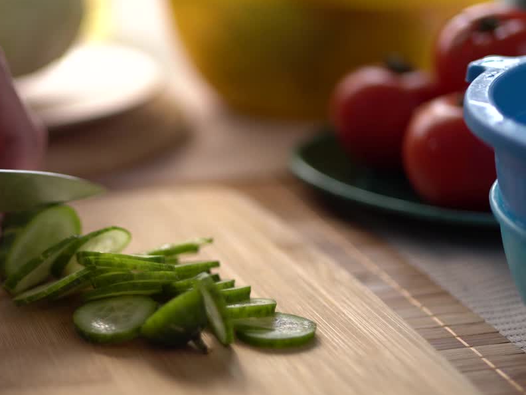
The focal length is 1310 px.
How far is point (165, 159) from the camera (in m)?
0.930
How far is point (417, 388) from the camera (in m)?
0.575
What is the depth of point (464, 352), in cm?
62.6
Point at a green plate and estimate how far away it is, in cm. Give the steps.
Location: (370, 185)
Edge pixels: (293, 154), (497, 226)
Apparent size = sqrt((497 - 293)**2 + (226 - 154)**2) = 216 px
Real size ~ 13.6 cm
Depth = focal length * real size / apparent size = 1310 * 13.6 / 216 = 82.5 cm
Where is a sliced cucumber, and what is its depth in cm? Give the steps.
Location: (123, 263)
Edge pixels: (78, 259), (174, 268)
Apparent size = sqrt((174 - 78)**2 + (268 - 259)**2) = 96 px
Real size ~ 4.7 cm
Depth = focal length * real size / apparent size = 1310 * 4.7 / 96 = 64.1 cm
